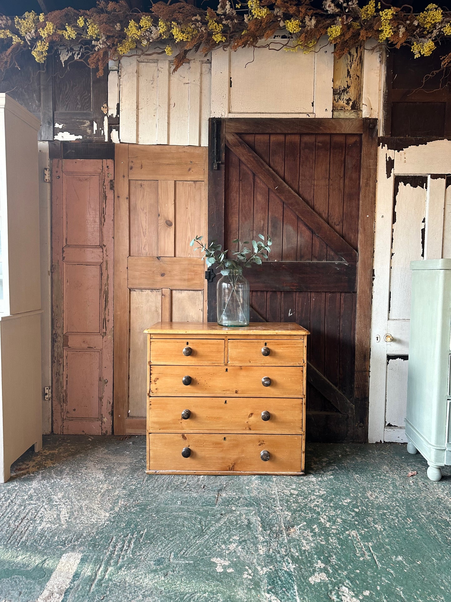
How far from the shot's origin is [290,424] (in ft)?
7.82

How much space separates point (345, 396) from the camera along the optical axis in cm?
287

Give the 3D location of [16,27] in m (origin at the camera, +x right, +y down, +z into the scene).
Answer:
(-1.47, -1.93, 2.68)

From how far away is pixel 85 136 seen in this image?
287cm

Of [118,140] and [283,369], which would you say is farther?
[118,140]

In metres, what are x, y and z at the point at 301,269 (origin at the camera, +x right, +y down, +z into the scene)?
(0.57, -0.24, 2.82)

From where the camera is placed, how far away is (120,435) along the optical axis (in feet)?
9.63

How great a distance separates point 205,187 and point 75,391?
1854 mm

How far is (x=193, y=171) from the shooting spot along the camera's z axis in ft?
9.36

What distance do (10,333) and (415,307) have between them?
266 centimetres

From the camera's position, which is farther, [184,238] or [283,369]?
[184,238]

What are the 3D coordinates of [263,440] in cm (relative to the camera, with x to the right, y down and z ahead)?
(24, 87, 238)

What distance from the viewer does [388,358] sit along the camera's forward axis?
112 inches

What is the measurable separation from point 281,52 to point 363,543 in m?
3.06

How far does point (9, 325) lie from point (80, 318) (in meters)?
0.64

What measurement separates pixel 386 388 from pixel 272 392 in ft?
3.38

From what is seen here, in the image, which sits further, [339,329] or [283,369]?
[339,329]

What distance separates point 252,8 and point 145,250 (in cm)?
176

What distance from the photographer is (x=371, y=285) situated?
2.81m

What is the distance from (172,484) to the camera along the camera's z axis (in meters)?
2.27

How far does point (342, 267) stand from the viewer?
2.81 meters
